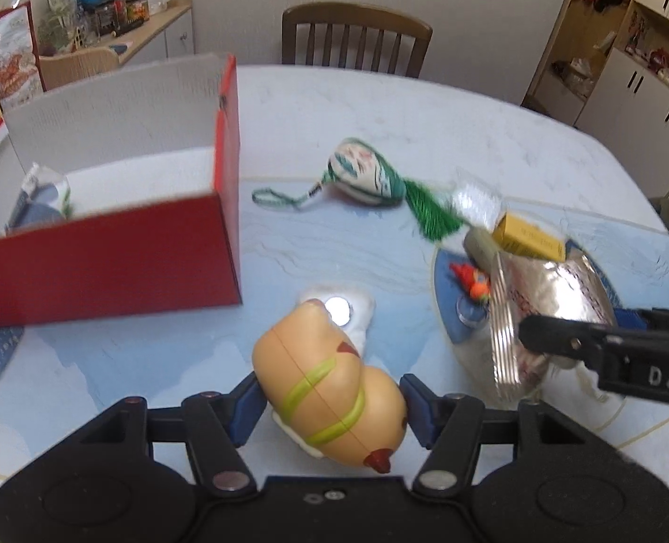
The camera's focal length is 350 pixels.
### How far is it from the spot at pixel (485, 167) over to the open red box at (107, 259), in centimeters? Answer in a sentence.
The open red box at (107, 259) lies at a distance from the spot at pixel (485, 167) of about 40.6 cm.

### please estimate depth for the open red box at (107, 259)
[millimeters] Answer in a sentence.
The open red box at (107, 259) appears at a camera distance of 171 mm.

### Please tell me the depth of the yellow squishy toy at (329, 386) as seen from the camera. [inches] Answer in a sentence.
The camera is separated from the yellow squishy toy at (329, 386) by 4.6 in.

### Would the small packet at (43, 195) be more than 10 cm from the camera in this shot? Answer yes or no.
Yes

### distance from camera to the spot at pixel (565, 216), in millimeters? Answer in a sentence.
The camera is separated from the spot at pixel (565, 216) by 367 mm.

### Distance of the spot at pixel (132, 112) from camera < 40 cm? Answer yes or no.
Yes

